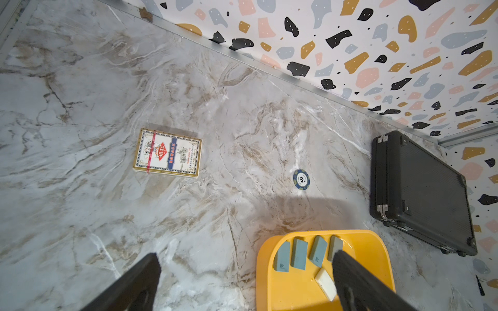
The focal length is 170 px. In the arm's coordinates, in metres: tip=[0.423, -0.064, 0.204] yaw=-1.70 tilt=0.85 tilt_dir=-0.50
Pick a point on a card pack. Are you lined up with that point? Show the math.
Card pack: at (167, 153)
Going straight down, the gripper lands at: (198, 235)
Gap right in the picture: about -0.055 m
Gap up in the picture: about 0.108 m
Picture right, in the arm's axes = (cos(yaw), sin(yaw)) = (cos(-1.70), sin(-1.70)) = (-0.129, -0.992)
Picture up, in the arm's axes = (-sin(yaw), cos(yaw)) = (0.992, -0.129)
Move = gap right * picture right + gap up * picture up = -0.055 * (-0.129, -0.992) + 0.108 * (0.992, -0.129) = (0.114, 0.041) m
Goal = tip + move = (0.423, -0.064) + (0.114, 0.041) = (0.537, -0.023) m
Length of the move = sqrt(0.114^2 + 0.041^2) = 0.121 m
Lined up (within 0.02 m)? 0.121 >= 0.02, so no
